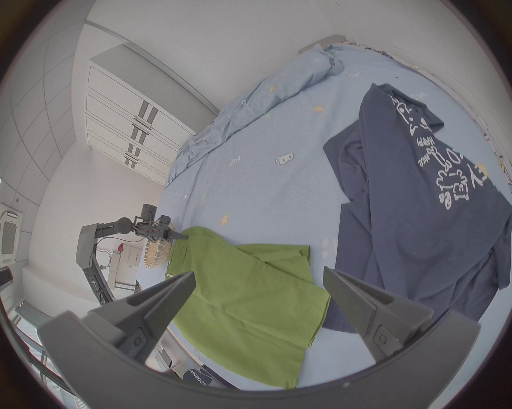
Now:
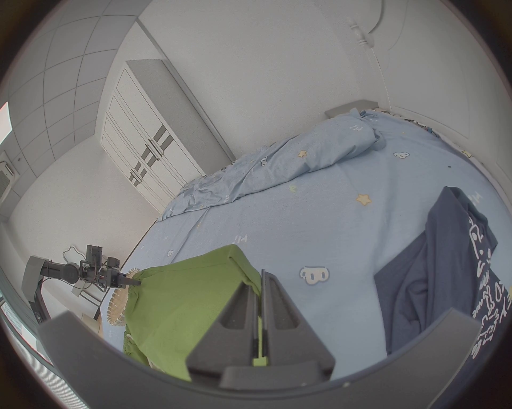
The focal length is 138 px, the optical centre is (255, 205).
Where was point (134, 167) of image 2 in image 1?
[127, 150]
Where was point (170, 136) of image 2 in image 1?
[153, 108]
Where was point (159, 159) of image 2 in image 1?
[149, 133]
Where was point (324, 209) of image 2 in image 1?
[290, 122]
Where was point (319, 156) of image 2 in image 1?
[286, 87]
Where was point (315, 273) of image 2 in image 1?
[285, 157]
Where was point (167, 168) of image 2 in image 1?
[159, 139]
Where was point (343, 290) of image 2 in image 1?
[303, 160]
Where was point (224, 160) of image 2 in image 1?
[210, 116]
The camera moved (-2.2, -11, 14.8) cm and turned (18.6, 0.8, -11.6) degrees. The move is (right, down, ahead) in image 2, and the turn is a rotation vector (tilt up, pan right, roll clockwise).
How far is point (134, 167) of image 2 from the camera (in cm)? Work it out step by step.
Match in image 1: (127, 150)
Lens distortion: too large to triangulate
Estimated depth ≈ 150.1 cm
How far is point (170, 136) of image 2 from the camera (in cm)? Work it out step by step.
Match in image 1: (153, 108)
Lens distortion: too large to triangulate
Estimated depth ≈ 108.7 cm
